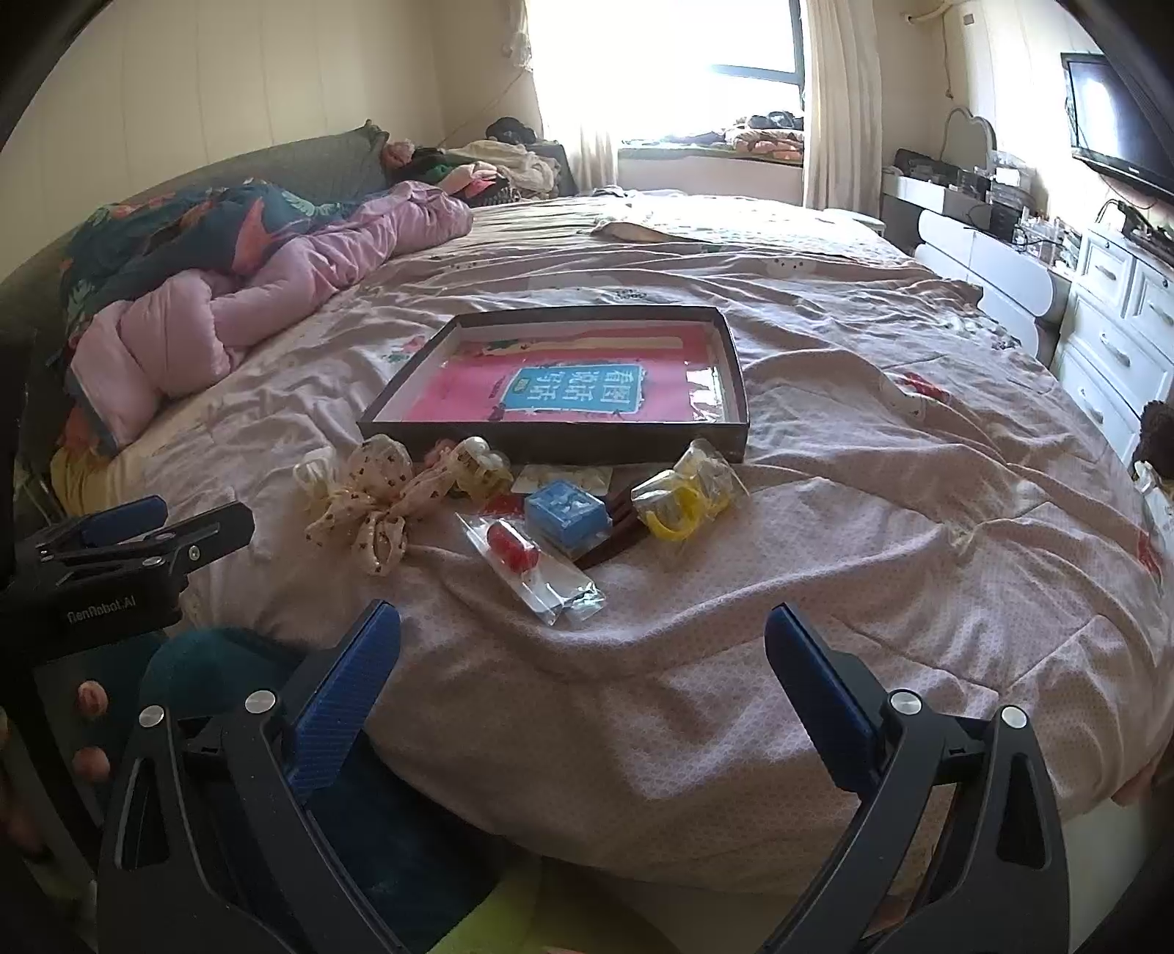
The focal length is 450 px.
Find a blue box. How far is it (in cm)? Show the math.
Location: (560, 511)
Edges: (535, 493), (600, 538)
Apparent span = √((600 - 535)² + (538 - 493)²) = 79 px
Physical span ≈ 4.6 cm
Depth = focal length × physical span / apparent span = 450 × 4.6 / 79 = 26.2 cm
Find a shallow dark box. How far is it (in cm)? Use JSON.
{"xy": [527, 442], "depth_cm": 31.3}
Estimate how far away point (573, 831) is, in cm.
15.7
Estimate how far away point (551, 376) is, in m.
0.422
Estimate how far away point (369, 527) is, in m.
0.252
